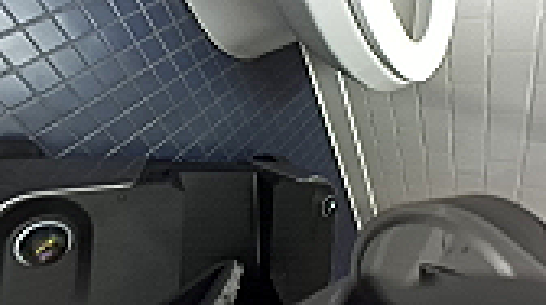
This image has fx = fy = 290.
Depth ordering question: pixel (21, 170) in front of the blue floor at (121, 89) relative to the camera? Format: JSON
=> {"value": true}
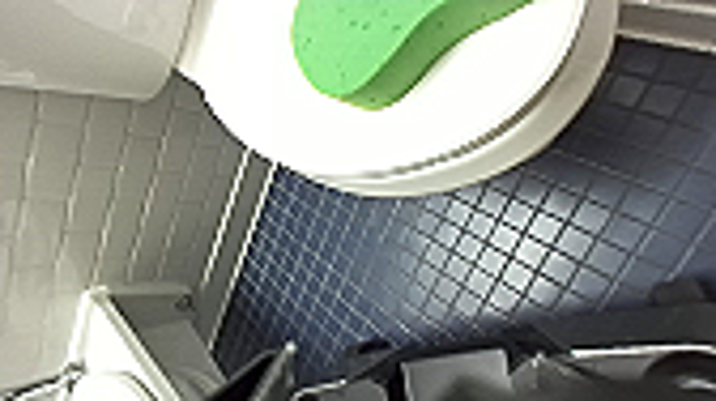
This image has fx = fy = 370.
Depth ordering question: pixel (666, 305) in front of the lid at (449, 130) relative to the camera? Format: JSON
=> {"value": false}
